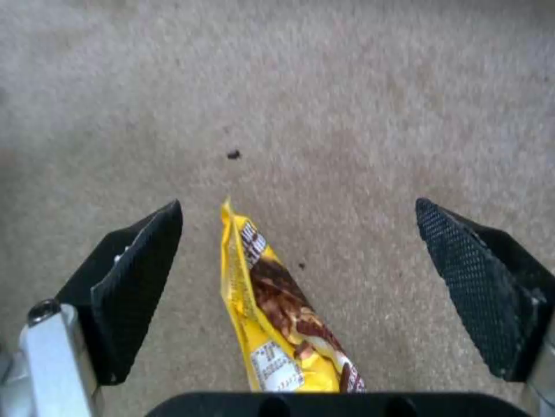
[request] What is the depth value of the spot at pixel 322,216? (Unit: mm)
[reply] 265 mm
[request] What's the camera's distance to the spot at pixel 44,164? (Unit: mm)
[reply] 283 mm
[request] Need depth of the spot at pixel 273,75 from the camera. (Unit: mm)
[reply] 311 mm
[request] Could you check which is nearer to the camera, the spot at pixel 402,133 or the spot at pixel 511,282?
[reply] The spot at pixel 511,282
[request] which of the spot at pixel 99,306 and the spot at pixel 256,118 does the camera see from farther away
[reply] The spot at pixel 256,118
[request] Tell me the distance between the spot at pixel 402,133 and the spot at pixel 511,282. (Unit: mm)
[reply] 234 mm
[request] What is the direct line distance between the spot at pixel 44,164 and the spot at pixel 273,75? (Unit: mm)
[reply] 248 mm
